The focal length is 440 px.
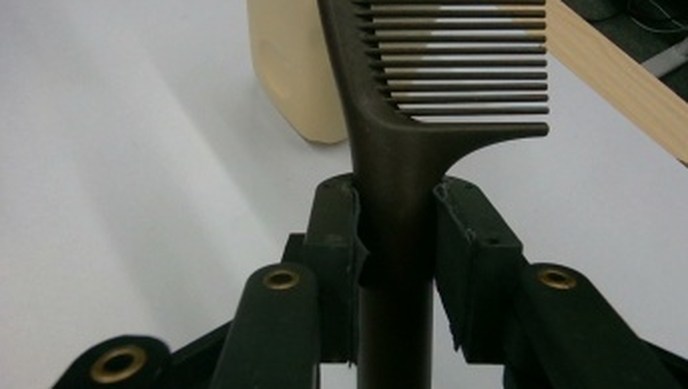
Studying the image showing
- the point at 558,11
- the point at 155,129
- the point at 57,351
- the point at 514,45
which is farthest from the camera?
the point at 558,11

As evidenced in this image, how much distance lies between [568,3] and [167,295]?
166.2 cm

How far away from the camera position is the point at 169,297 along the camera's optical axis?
0.22m

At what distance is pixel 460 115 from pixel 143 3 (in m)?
0.31

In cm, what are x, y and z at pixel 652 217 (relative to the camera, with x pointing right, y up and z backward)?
(19.7, -1.5, -27.0)

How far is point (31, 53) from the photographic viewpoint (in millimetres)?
279

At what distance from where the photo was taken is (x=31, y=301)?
208 mm

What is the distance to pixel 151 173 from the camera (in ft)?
0.81

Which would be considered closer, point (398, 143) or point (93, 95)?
point (398, 143)

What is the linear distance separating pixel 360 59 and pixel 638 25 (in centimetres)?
177.8

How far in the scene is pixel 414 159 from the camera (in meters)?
0.08

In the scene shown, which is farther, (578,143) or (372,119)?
(578,143)

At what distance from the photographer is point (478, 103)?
3.05 inches

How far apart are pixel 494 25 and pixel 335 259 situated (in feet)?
0.16

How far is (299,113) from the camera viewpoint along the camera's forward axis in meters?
0.24

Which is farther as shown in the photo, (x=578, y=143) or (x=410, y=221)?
(x=578, y=143)

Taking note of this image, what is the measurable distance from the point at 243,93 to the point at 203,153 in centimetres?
5.1

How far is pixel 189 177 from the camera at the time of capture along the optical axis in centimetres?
24.9

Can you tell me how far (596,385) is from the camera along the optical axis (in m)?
0.05

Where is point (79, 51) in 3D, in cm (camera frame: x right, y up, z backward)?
(-17.1, 9.3, -28.4)

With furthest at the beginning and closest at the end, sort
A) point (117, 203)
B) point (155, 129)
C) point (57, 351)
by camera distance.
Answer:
point (155, 129) → point (117, 203) → point (57, 351)

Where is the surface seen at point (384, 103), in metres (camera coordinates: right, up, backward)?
(0.007, 0.016, -0.078)

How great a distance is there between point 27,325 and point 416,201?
20.8 centimetres
